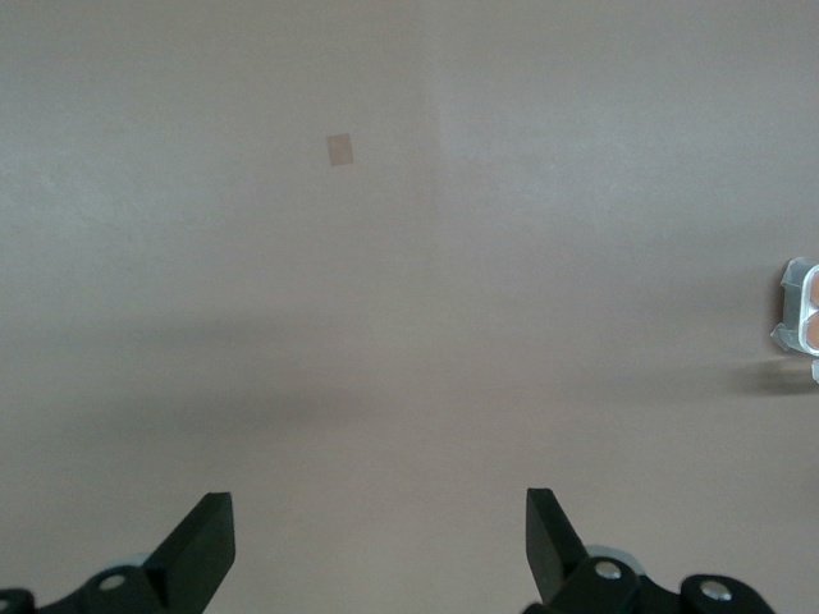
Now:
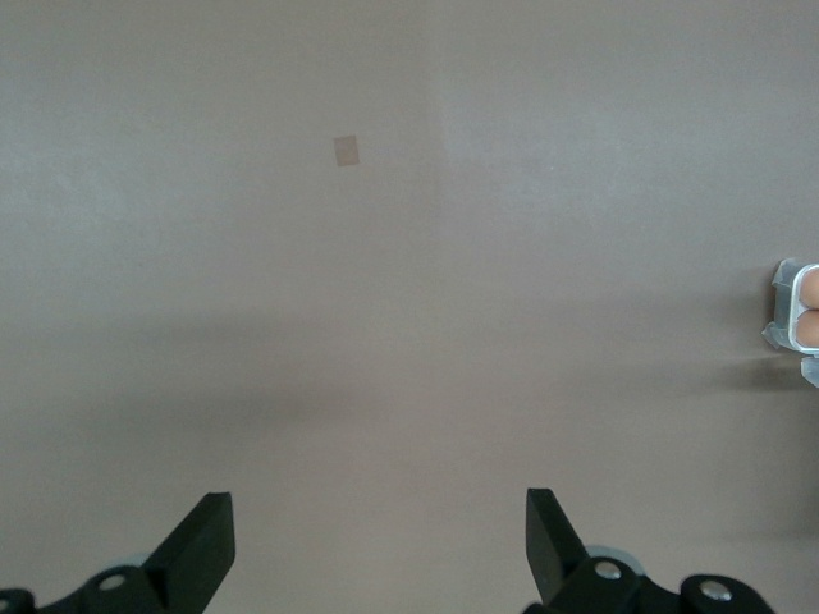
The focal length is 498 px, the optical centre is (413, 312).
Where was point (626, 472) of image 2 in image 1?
[631, 479]
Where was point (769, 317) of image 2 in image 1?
[778, 318]
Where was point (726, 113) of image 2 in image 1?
[732, 108]
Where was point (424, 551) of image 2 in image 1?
[423, 562]
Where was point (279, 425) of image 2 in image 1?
[273, 433]
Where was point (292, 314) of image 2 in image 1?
[285, 318]
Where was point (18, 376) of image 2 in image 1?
[3, 385]
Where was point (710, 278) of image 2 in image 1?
[717, 278]
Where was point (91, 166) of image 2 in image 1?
[76, 168]
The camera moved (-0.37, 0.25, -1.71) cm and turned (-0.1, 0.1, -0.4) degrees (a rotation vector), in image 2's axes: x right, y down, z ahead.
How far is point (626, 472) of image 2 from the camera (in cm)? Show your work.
Same point in image 1: (631, 479)
Lens distortion: small
Without the rotation = (631, 479) rotated by (0.1, -0.1, 0.4) degrees = (629, 479)
Parallax in y = 479 - 472 = 7 px, too small to triangulate
Depth by eye: about 59.0 cm
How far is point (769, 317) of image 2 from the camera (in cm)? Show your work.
Same point in image 1: (778, 318)
Lens distortion: small
Without the rotation = (778, 318) rotated by (0.1, -0.1, 0.4) degrees = (777, 320)
Parallax in x = 777 - 769 = 8 px, too small to triangulate
Depth by eye: about 56.5 cm
